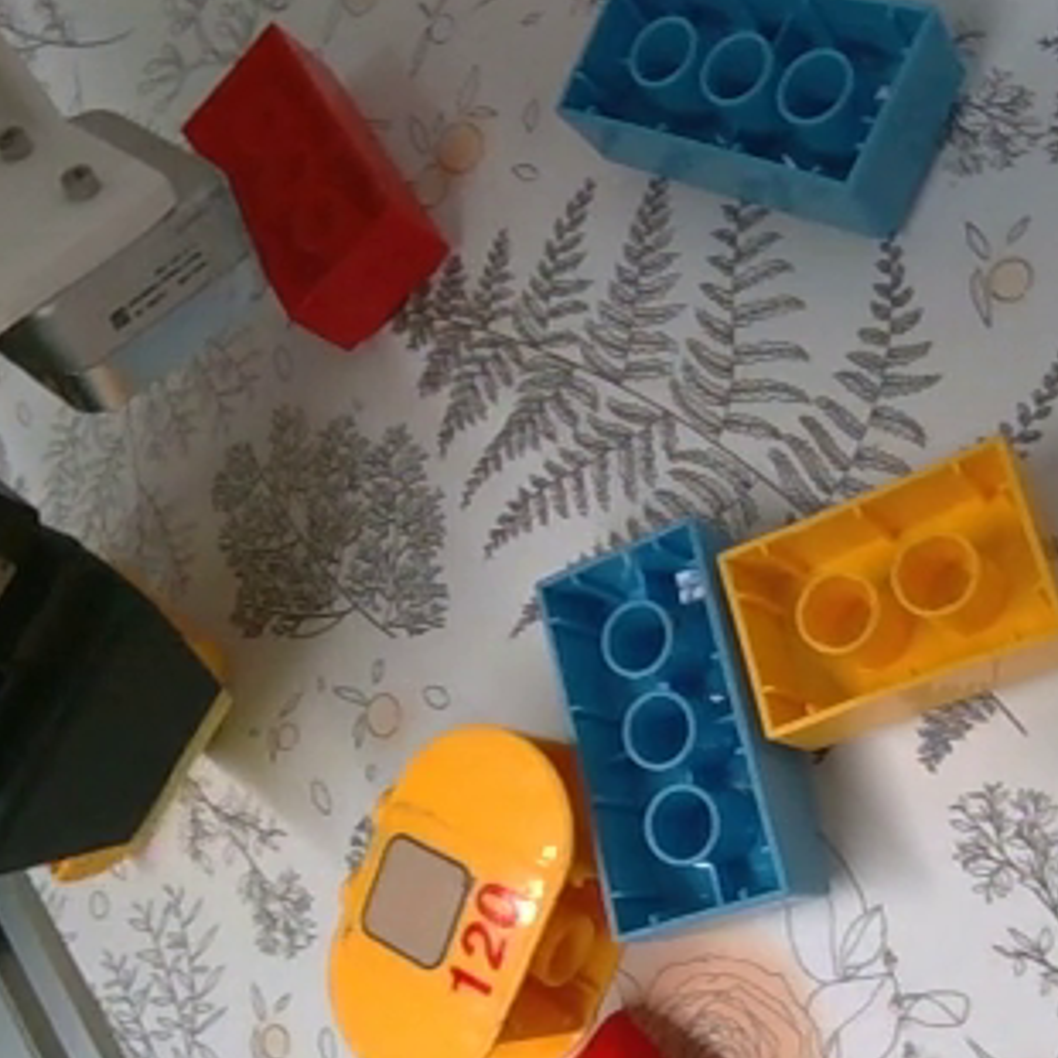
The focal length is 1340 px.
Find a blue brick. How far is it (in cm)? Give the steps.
Pixel: (701, 807)
Edges: (641, 539), (725, 912)
Size in the image = √((725 − 641)² + (912 − 539)²) = 382 px
True size ≈ 6.3 cm
Distance = focal length × true size / size in the image = 1340 × 6.3 / 382 = 22.1 cm
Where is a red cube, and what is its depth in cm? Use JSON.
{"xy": [342, 230], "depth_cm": 26.7}
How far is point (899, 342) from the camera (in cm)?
22.9
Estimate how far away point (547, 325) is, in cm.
26.5
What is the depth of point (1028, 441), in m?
0.216
